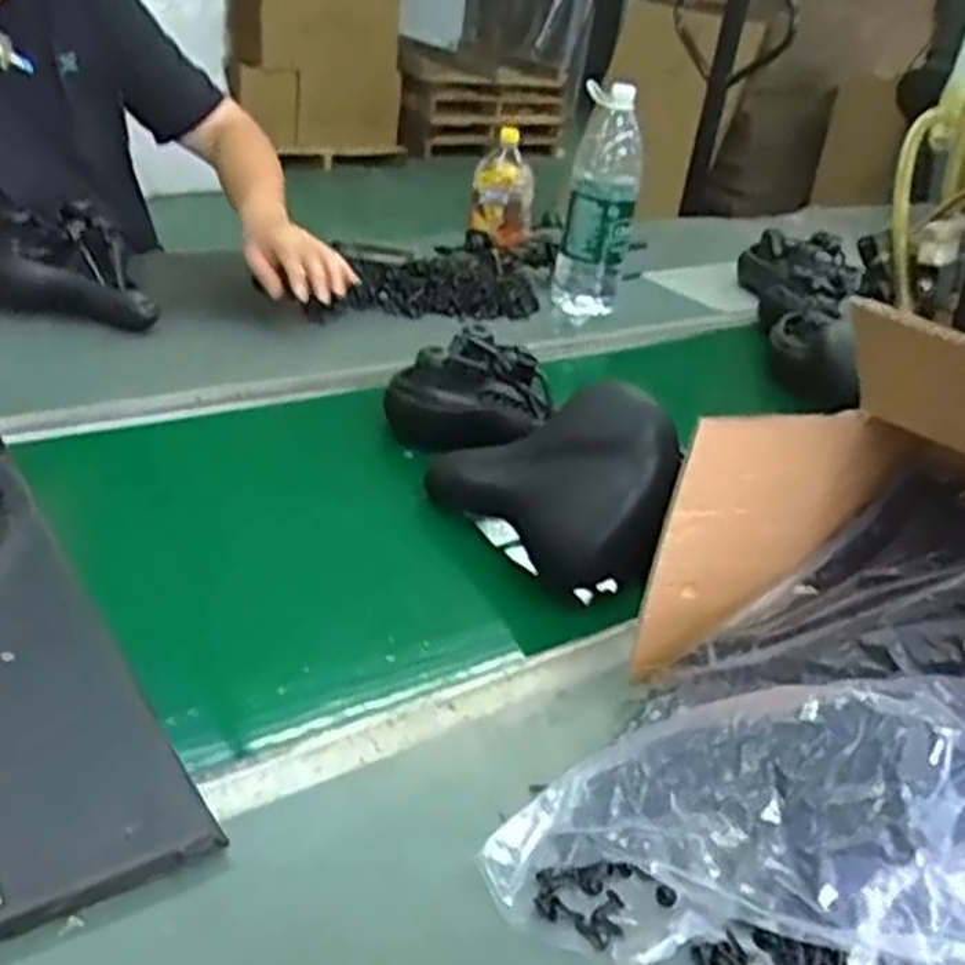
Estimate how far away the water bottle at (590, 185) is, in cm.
147.3
